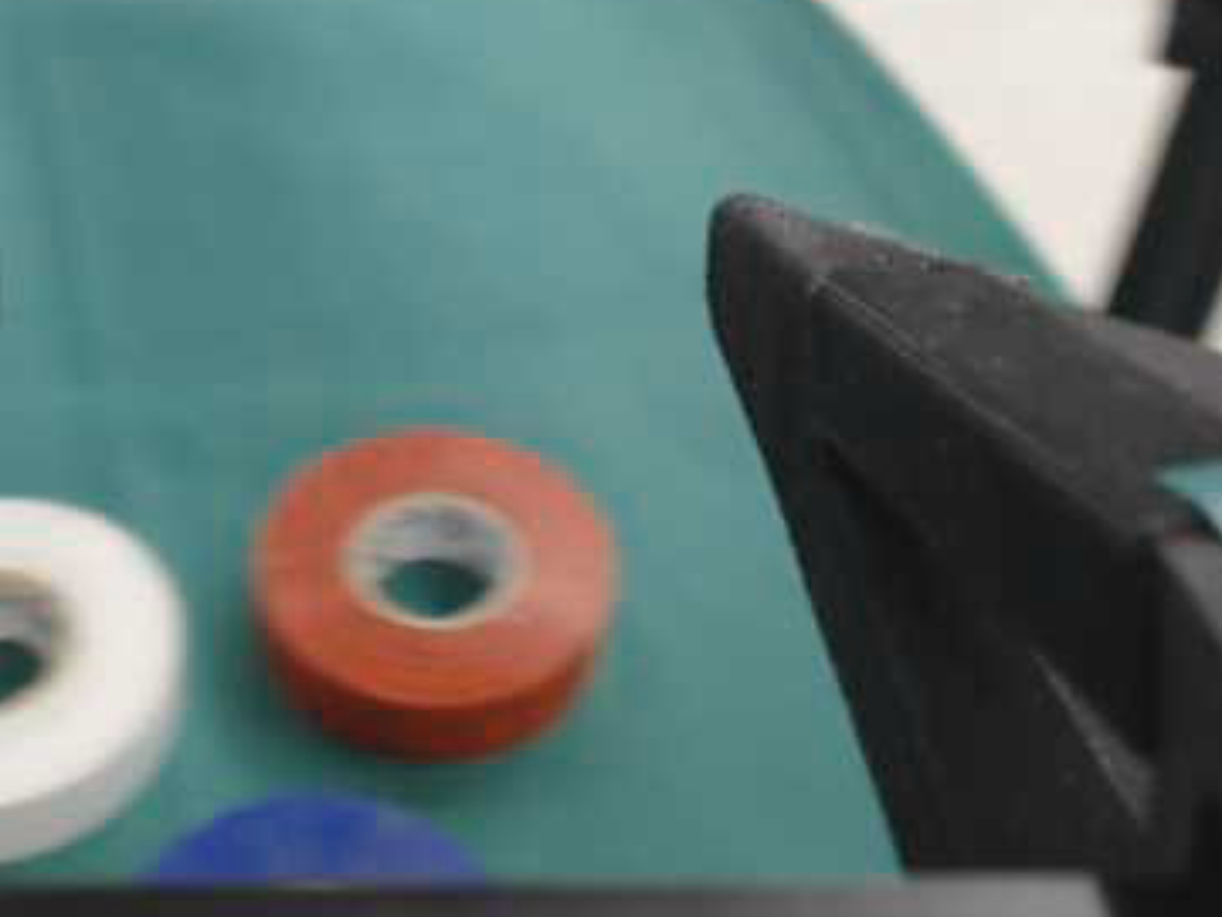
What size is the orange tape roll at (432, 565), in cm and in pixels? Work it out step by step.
True size ≈ 7.5 cm
Opposite edges: (256, 594), (616, 594)
Size in pixels = 616 - 256 = 360 px
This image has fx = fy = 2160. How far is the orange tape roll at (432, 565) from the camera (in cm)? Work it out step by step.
Distance from the camera = focal length * true size / size in pixels = 2160 * 7.5 / 360 = 45.0 cm
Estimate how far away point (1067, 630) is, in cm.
10.6
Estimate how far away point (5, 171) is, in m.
0.578
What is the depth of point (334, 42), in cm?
63.1
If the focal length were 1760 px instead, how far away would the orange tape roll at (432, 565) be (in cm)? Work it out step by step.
Distance from the camera = focal length * true size / size in pixels = 1760 * 7.5 / 360 = 36.7 cm
